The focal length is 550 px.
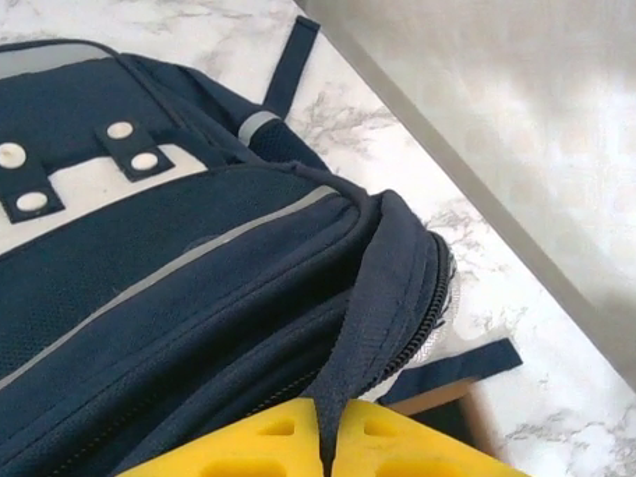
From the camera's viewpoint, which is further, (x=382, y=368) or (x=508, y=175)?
(x=508, y=175)

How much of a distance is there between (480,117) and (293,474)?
50.7 centimetres

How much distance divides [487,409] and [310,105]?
11.68 inches

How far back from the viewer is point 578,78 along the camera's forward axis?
43.8 centimetres

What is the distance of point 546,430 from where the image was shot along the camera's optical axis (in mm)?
397

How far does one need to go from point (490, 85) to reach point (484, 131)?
4.5cm

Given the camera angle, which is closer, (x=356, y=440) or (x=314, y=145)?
(x=356, y=440)

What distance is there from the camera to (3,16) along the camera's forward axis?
0.438 metres

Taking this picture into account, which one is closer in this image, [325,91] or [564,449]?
[564,449]

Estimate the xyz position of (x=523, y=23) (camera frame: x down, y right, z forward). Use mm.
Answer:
(-177, 170, 453)

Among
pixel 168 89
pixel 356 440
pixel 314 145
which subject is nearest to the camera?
pixel 356 440

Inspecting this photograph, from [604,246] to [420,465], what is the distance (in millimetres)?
475

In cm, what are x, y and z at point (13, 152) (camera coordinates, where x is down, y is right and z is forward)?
(-4.8, -17.0, 30.5)

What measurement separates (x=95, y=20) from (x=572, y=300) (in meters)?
0.500

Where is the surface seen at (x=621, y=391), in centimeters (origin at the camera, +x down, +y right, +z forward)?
(12.6, 25.1, 44.1)

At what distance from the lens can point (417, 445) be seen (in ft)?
0.238

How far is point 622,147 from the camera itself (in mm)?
432

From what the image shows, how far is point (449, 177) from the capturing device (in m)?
0.559

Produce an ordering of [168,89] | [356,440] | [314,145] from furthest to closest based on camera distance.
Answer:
[314,145] → [168,89] → [356,440]

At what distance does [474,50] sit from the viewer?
0.499m

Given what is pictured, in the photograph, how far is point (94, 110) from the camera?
13.42 inches

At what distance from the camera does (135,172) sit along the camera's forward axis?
31.1 cm

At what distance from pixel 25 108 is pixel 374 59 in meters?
0.375
